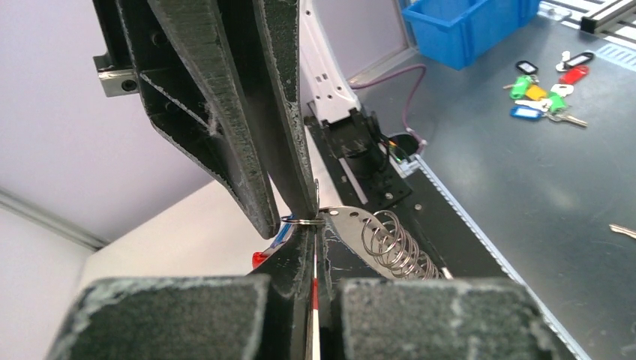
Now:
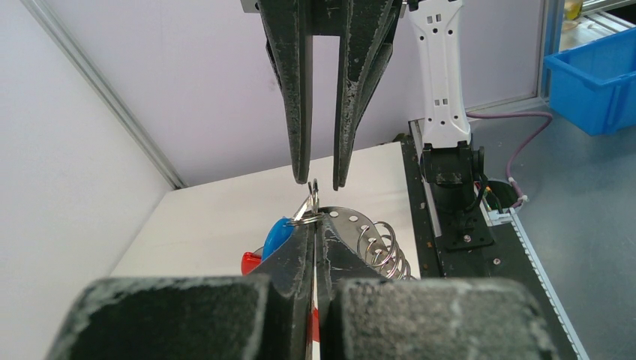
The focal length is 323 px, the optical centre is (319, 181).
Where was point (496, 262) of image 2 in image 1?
[417, 207]
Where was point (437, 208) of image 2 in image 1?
[356, 177]
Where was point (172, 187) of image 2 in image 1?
[92, 250]
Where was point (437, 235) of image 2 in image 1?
[364, 202]
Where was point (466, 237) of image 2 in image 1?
[388, 195]
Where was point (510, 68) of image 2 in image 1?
[378, 28]
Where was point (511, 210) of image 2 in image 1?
[416, 156]
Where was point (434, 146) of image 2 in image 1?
[330, 121]
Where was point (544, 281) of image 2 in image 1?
[458, 208]
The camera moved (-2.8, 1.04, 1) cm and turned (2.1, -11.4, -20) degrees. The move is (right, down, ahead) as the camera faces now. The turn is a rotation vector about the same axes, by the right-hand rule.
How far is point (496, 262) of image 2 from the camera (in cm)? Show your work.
Match in image 1: (417, 207)
Lens distortion: small
Without the rotation = (417, 207) rotated by (-2.1, 11.4, 20) degrees = (473, 268)
Disparity in x = 473 - 496 = -23 px
Pixels from centre = 473 - 319 = 154 px
Depth = (focal length · move right - pixels from centre · move ahead) / disparity = (323 · (-2.8) - 154 · 1) / (-23) = (-904.4 - 154) / (-23) = -1058.4 / (-23) = 46.0 cm
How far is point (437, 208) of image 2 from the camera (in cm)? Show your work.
Match in image 1: (356, 177)
Lens distortion: small
Without the rotation = (356, 177) rotated by (-2.1, 11.4, 20) degrees = (419, 214)
Disparity in x = 419 - 437 = -18 px
Pixels from centre = 419 - 319 = 100 px
Depth = (focal length · move right - pixels from centre · move ahead) / disparity = (323 · (-2.8) - 100 · 1) / (-18) = (-904.4 - 100) / (-18) = -1004.4 / (-18) = 55.8 cm
